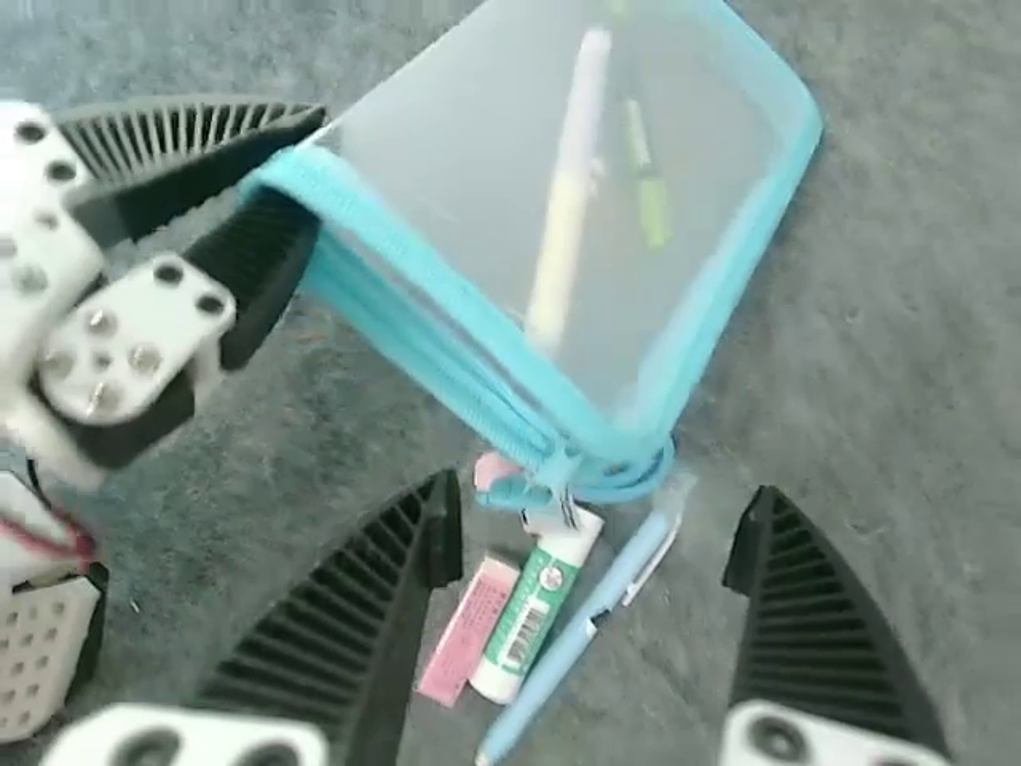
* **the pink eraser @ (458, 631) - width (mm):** 16
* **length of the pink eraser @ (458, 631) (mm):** 59
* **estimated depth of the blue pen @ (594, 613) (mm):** 293
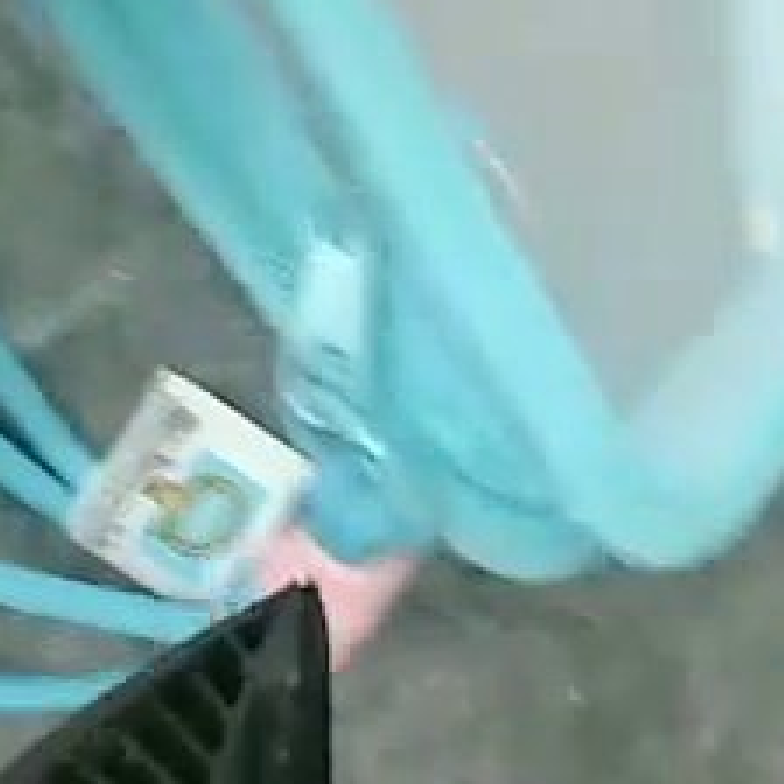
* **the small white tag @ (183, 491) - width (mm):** 28
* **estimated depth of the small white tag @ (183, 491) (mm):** 239
